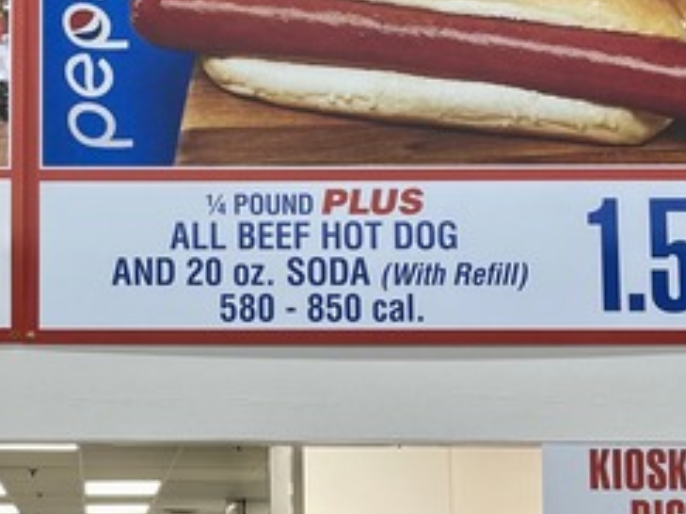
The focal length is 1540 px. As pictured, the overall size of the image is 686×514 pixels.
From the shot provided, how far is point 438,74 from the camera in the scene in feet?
11.1

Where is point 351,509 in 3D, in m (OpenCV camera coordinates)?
(0.04, 1.11, 6.76)

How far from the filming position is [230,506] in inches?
559

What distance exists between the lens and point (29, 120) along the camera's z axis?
3.24m

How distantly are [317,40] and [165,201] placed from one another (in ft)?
1.60

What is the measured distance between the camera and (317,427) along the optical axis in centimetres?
320

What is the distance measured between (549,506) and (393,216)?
27.1 inches

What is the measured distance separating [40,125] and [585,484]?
1.37 metres

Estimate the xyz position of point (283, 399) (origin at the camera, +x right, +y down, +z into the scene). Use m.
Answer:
(-0.12, 0.30, 3.19)

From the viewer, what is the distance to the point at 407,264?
129 inches

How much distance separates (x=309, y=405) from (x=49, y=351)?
0.55m

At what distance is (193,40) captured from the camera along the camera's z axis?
334 centimetres

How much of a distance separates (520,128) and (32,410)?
1.20 meters

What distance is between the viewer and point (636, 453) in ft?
10.8

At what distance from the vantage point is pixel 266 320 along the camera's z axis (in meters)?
3.21

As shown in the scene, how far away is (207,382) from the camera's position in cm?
318

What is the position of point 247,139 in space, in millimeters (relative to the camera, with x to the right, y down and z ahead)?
(-206, -247, 3293)

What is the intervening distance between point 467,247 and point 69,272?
837 mm
